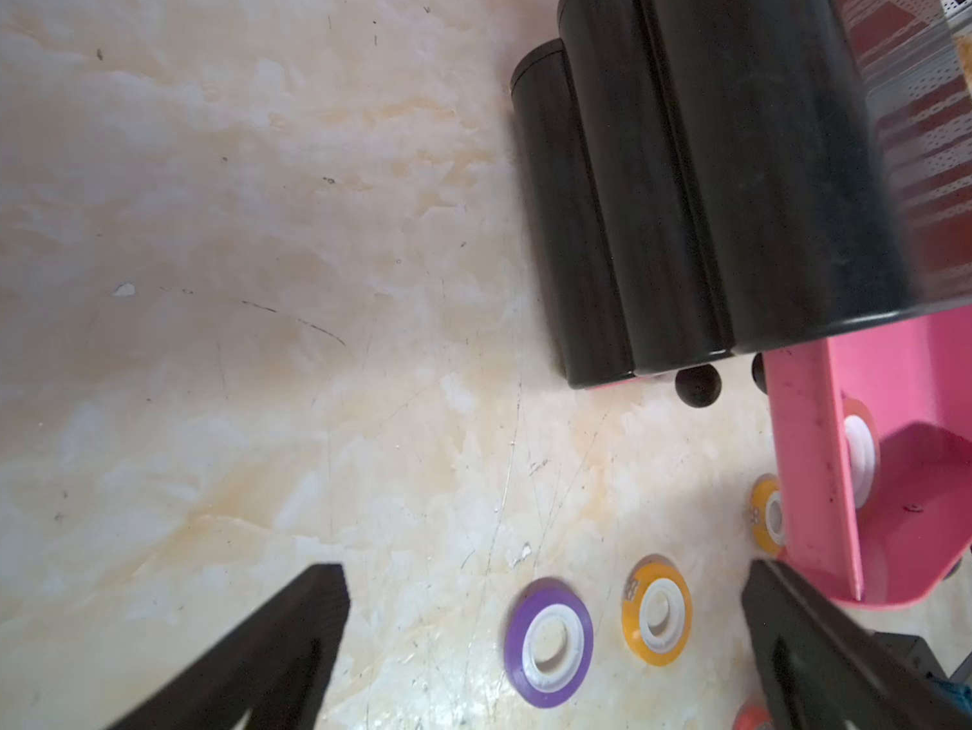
Work out how much the end effector should move sideways and vertically to point at the purple tape roll @ (548, 683). Give it in cm. No need to be exact.

Pointing the fingers straight at the purple tape roll @ (548, 683) calls for a shift of 0 centimeters to the right and 17 centimeters down.

How far forward must the end effector still travel before its fingertips come level with the purple tape roll @ (548, 683) in cm? No need to be exact.

Only counting the approach direction, the purple tape roll @ (548, 683) is forward of the fingertip plane by 7 centimeters.

